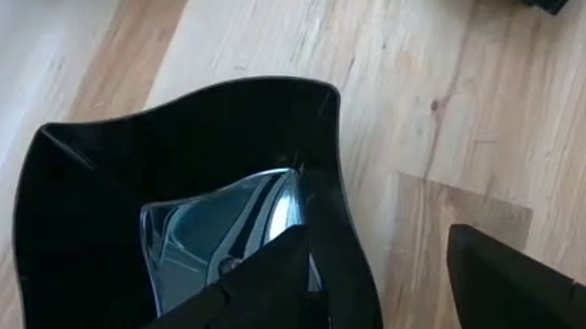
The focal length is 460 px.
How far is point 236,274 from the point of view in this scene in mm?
79

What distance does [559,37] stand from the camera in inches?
5.37

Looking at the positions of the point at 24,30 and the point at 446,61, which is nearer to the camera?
the point at 446,61

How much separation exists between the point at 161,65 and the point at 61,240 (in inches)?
2.67

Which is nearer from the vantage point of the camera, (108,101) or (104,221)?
(104,221)

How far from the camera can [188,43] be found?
0.549ft

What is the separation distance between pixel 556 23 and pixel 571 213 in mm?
61

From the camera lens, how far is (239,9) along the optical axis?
0.544ft

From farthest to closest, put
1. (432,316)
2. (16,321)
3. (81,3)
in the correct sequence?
(81,3) → (16,321) → (432,316)

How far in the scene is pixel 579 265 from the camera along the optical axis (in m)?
0.121

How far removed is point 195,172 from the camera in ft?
0.465

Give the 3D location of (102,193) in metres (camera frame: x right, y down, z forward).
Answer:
(-0.056, 0.009, 0.142)

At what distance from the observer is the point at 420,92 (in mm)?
143

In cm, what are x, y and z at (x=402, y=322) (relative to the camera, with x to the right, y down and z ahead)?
(3.1, 4.5, 12.9)

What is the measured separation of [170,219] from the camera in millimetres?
142

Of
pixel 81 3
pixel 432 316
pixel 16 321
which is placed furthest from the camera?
pixel 81 3

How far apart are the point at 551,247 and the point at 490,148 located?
0.110ft

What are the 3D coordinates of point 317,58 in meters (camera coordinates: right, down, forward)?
(0.008, -0.035, 0.154)

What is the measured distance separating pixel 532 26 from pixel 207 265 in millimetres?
125

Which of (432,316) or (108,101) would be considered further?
(108,101)

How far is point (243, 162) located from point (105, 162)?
42 millimetres

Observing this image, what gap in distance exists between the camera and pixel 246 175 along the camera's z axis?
139mm

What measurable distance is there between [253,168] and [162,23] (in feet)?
0.233
